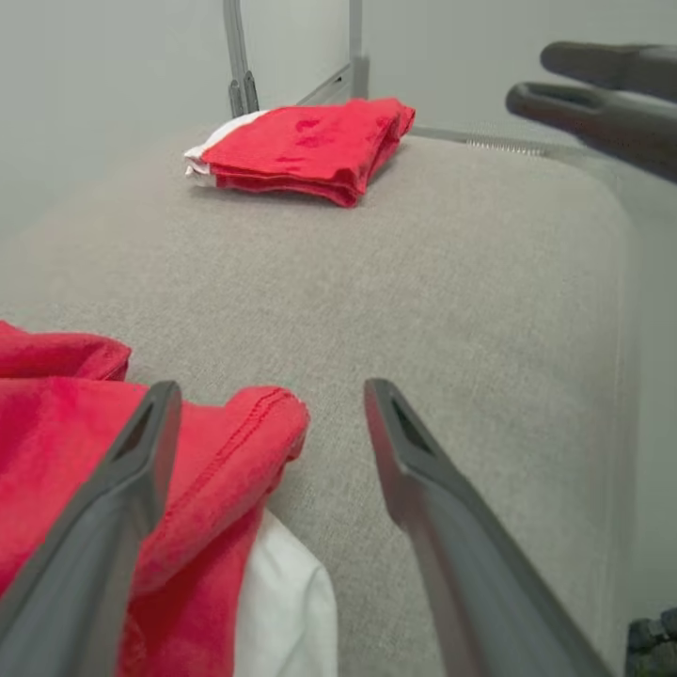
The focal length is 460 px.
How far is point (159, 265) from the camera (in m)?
0.331
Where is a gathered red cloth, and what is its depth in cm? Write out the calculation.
Location: (312, 149)
Endpoints: (201, 157), (394, 151)
Apparent span = sqrt((394 - 201)^2 + (157 - 151)^2) = 193 px
Physical span: about 16.3 cm
Depth = focal length * physical span / apparent span = 460 * 16.3 / 193 = 38.8 cm
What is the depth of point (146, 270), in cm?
32.9
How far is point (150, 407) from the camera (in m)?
0.095
